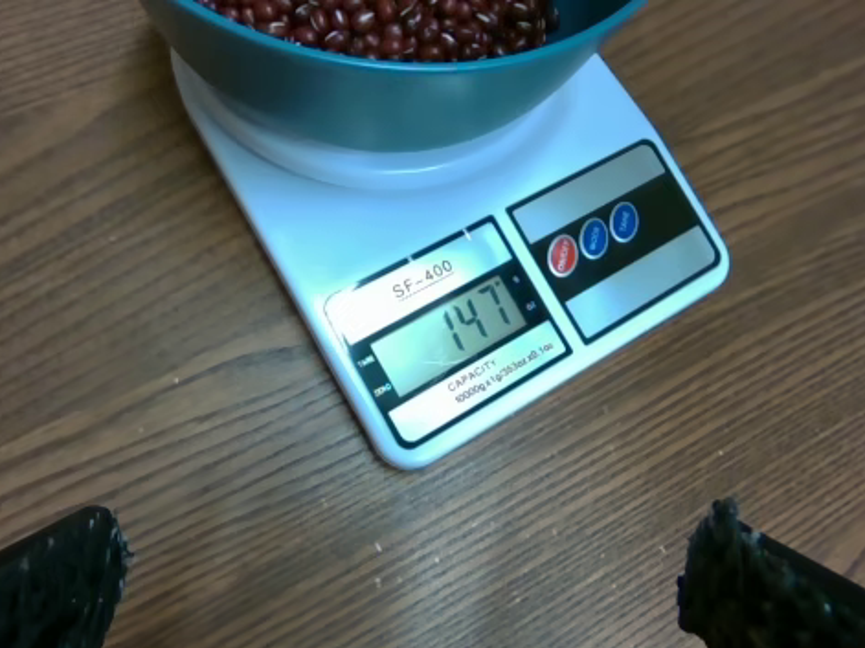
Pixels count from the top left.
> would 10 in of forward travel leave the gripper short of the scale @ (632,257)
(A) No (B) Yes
A
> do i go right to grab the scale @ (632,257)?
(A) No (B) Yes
B
